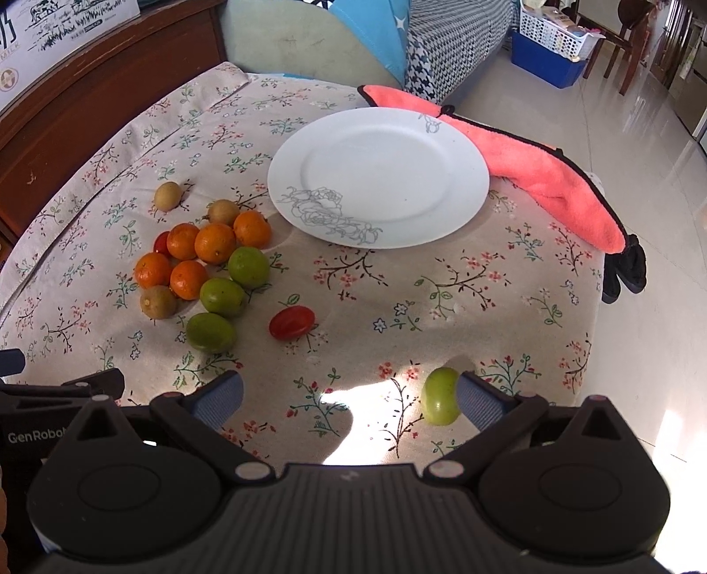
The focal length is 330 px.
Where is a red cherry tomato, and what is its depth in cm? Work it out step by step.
Pixel: (293, 321)
Edges: (269, 331), (314, 314)
Apparent size = √((314 − 269)² + (331 − 314)²) = 48 px
Real size ≈ 3.2 cm
Distance = focal length × real size / apparent size = 330 × 3.2 / 48 = 22.0 cm
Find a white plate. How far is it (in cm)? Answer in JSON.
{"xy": [381, 178], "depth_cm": 28.9}
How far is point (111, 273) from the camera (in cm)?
25.4
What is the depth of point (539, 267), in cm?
24.9
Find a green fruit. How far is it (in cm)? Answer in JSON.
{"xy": [438, 399], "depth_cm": 18.0}
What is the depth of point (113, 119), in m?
0.32
